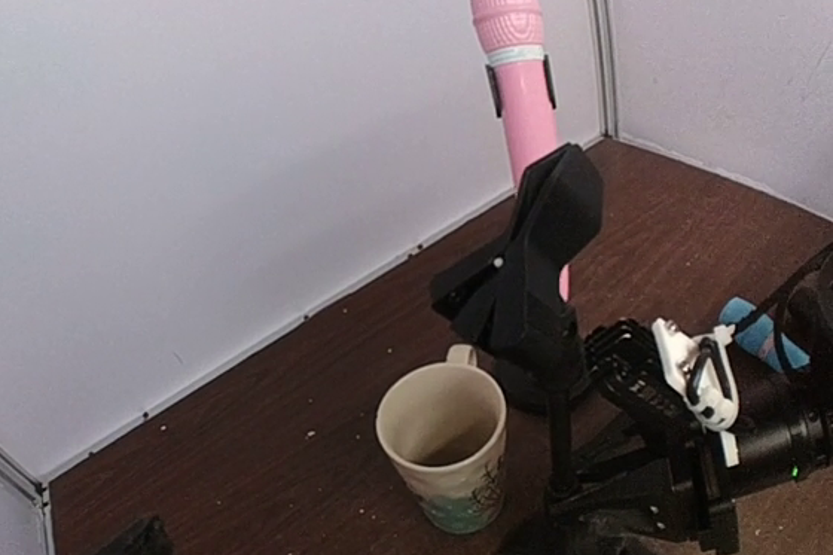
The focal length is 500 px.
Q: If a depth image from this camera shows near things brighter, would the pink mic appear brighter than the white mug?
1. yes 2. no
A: 1. yes
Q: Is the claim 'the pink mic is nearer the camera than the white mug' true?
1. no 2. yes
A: 2. yes
